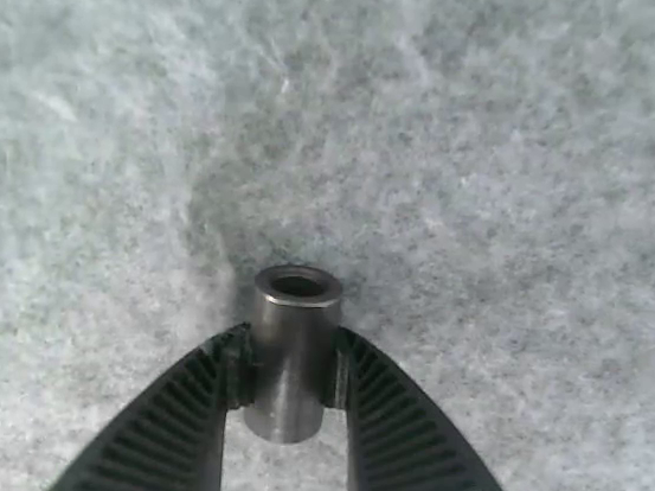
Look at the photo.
- Need depth of the dark sleeve at column 294, row 327 from the camera. (Unit: cm) Digits only.
= 10.7
- Give me the depth of point column 318, row 464. (Unit: cm) Digits only.
= 13.8
- What distance is there between the dark sleeve at column 294, row 327 and point column 318, row 464? (Unit: cm) Digits only.
= 5.1
- Point column 154, row 136 and point column 579, row 361: distance? (Unit: cm) Digits only.
= 11.0
- What's the z-distance of point column 377, row 223 from the camera? (Unit: cm) Digits only.
= 11.9
- What is the distance between the camera and point column 579, row 361? (Unit: cm) Digits only.
= 12.7
- How far is it from point column 327, row 134 over to point column 447, row 316? (Unit: cm) Digits only.
= 5.0
- What's the camera's distance to point column 154, row 136? (Unit: cm) Digits only.
= 11.6
